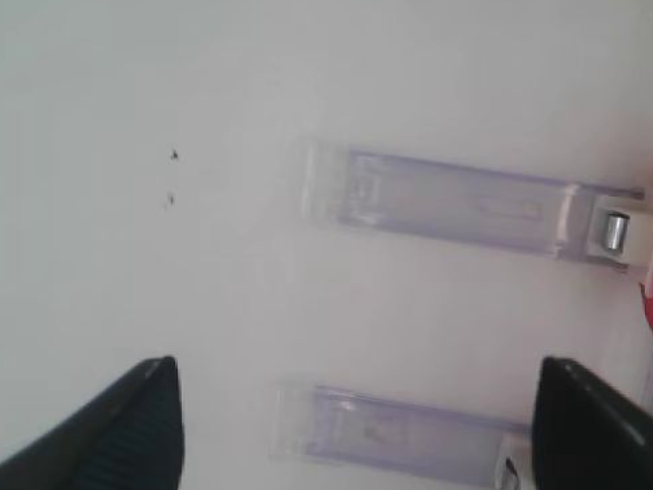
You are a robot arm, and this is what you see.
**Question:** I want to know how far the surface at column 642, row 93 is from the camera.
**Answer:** In camera coordinates, the surface at column 642, row 93 has a depth of 0.273m.

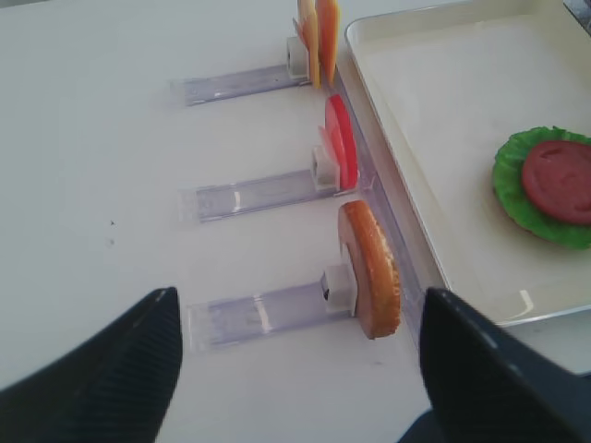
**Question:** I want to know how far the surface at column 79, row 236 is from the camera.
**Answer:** In camera coordinates, the surface at column 79, row 236 has a depth of 0.402m.

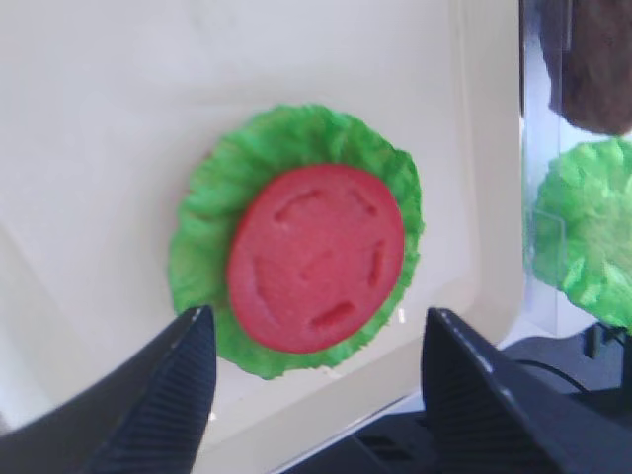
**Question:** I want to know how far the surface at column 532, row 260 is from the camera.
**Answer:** In camera coordinates, the surface at column 532, row 260 has a depth of 0.290m.

